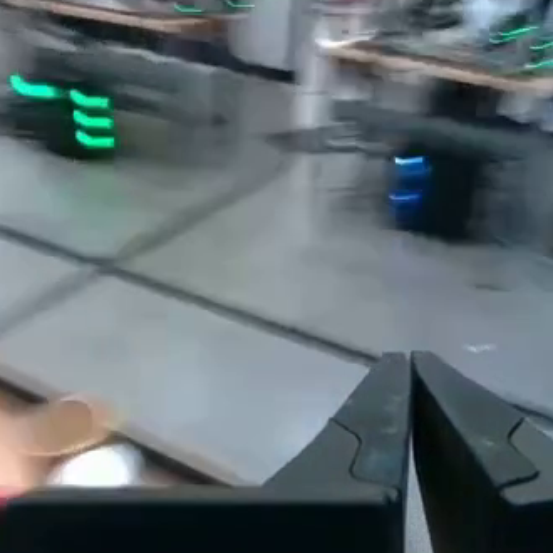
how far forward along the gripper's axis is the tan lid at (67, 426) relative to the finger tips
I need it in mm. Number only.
237
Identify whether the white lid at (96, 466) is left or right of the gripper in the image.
left
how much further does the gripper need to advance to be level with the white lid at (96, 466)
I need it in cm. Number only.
19.8
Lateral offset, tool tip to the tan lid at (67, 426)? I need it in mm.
217 to the left
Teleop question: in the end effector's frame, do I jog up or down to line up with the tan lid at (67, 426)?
down
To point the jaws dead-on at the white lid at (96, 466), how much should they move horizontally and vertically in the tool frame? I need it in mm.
180 to the left / 181 down
